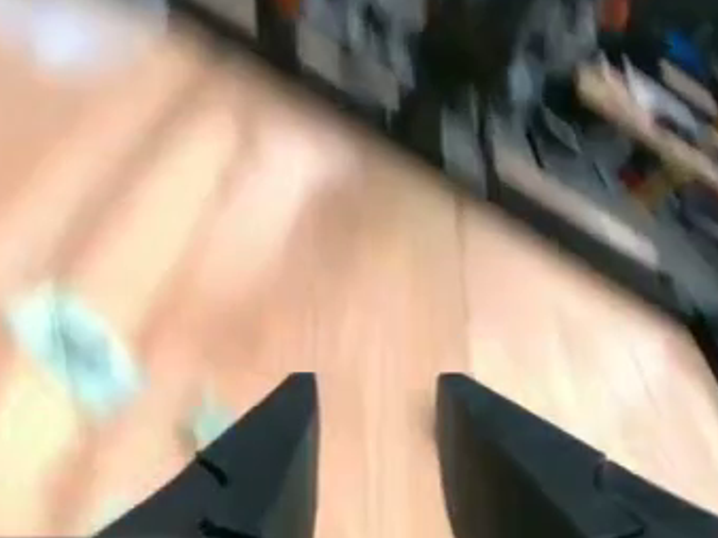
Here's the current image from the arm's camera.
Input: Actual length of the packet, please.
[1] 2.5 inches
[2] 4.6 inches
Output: 1
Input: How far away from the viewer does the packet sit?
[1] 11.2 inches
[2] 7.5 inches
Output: 1
